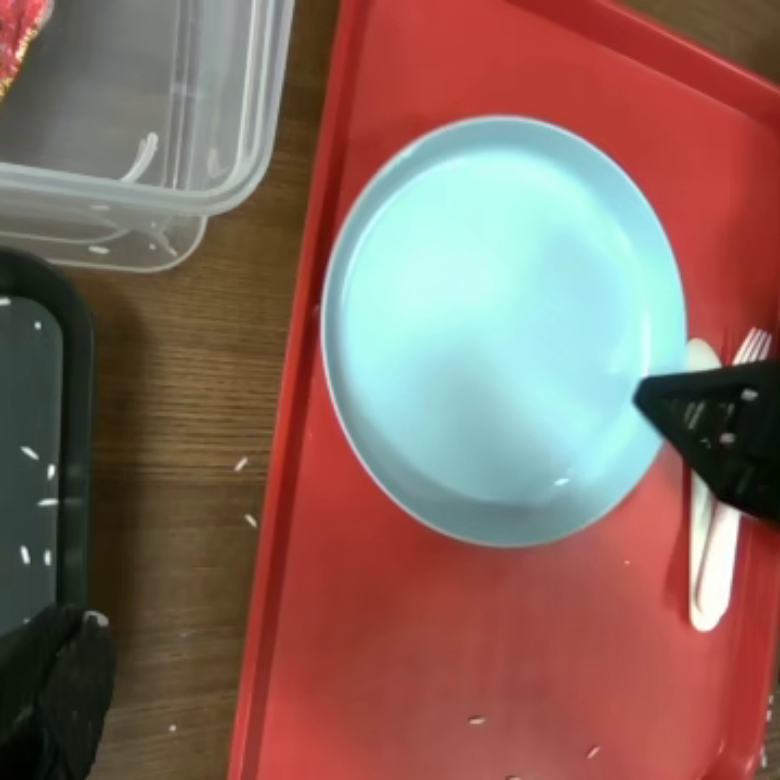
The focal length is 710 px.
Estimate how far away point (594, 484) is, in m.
0.343
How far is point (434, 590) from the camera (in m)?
0.311
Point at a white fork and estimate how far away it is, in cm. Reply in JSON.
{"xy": [718, 562], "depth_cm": 37.6}
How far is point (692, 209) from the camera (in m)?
0.373
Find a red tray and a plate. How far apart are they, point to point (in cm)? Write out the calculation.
Red tray: at (419, 631), depth: about 30.9 cm
Plate: at (505, 306), depth: about 32.2 cm
Offset across the image: about 15.0 cm
Depth offset = 32.2 - 30.9 = 1.3 cm
Distance = sqrt(offset across the image^2 + depth offset^2) = sqrt(15.0^2 + 1.3^2) = 15.1 cm
